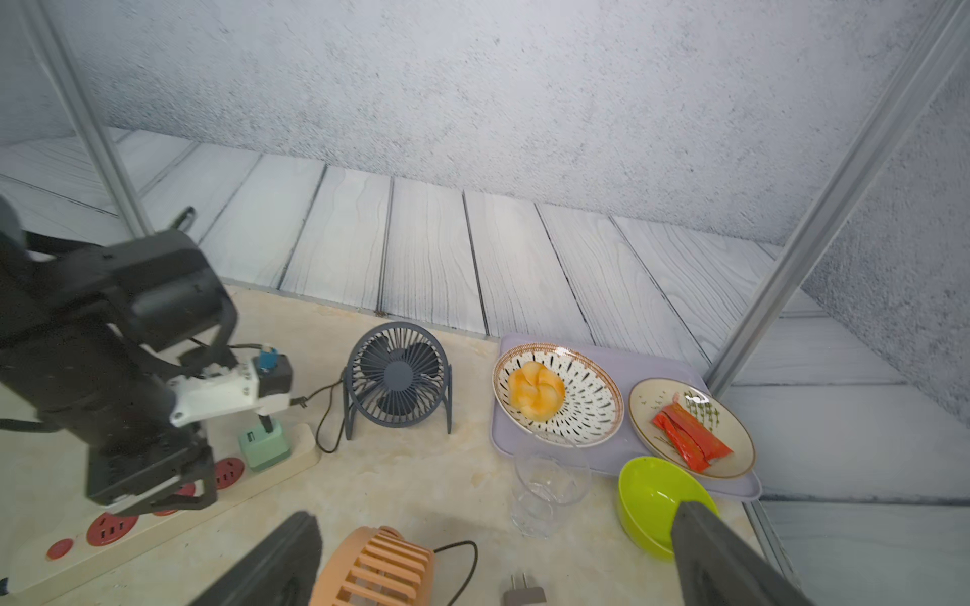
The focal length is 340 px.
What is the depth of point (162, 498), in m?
0.271
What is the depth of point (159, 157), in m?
0.664
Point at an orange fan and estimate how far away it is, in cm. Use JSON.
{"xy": [376, 569], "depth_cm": 23.2}
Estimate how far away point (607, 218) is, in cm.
64.3
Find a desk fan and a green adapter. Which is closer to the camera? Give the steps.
Desk fan: pixel (398, 374), depth ~ 42.8 cm
Green adapter: pixel (264, 444), depth ~ 36.1 cm
Comparison: 36.1 < 42.8
Closer to the camera: green adapter
